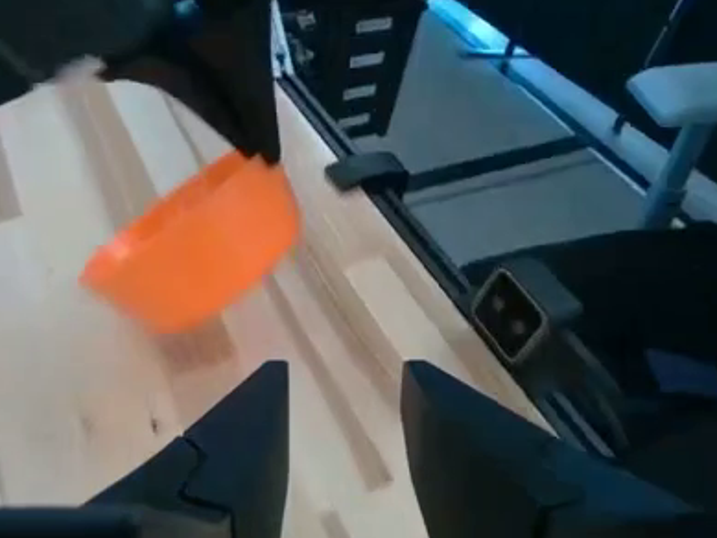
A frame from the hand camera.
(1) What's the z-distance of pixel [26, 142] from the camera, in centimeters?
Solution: 42.5 centimeters.
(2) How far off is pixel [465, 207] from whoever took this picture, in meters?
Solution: 1.826 meters.
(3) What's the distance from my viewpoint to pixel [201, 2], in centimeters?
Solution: 20.3 centimeters.
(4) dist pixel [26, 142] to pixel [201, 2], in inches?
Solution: 11.6 inches.
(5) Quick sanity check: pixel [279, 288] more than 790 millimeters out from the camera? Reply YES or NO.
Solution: NO.
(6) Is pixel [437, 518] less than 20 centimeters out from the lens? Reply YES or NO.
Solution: YES.
